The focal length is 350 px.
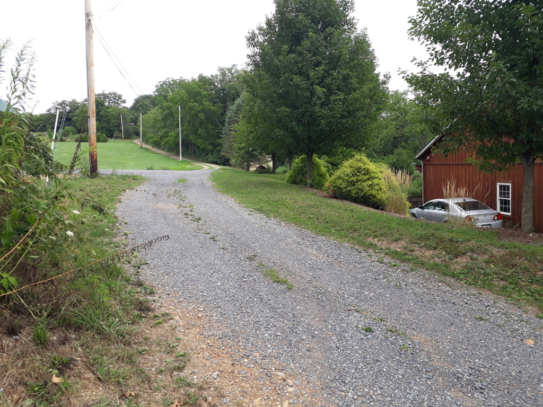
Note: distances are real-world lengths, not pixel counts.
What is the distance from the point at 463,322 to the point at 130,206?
879 centimetres

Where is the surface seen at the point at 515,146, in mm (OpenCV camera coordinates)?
(5596, -1306, 8008)

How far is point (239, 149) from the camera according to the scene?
33312mm

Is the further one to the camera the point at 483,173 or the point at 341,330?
the point at 483,173

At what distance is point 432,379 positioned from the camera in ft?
10.2

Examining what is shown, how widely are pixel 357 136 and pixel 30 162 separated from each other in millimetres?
15283

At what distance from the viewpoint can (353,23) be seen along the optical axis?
17000 mm

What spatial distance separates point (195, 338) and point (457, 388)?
97.0 inches

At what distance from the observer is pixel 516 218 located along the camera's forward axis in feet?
50.3

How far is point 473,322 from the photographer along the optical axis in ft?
14.0

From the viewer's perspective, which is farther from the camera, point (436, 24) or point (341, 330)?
point (436, 24)

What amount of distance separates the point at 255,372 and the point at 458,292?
3598mm

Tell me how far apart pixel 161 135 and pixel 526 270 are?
6052 centimetres

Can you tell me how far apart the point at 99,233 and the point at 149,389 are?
15.1ft

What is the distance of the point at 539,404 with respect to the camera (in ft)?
9.28

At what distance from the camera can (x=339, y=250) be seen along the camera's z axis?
7164 mm

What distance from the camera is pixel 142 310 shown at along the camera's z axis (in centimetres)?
404

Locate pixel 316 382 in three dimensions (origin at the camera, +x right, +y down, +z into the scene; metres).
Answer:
(0.39, 1.56, 3.04)

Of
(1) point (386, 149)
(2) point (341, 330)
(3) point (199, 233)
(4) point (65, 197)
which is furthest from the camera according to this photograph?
(1) point (386, 149)

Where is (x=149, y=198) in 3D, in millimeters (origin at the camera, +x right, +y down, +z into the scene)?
(-4195, -174, 12047)

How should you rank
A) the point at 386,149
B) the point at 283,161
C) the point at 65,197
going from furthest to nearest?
the point at 386,149
the point at 283,161
the point at 65,197

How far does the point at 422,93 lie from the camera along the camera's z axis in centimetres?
899

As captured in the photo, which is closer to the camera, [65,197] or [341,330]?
[65,197]
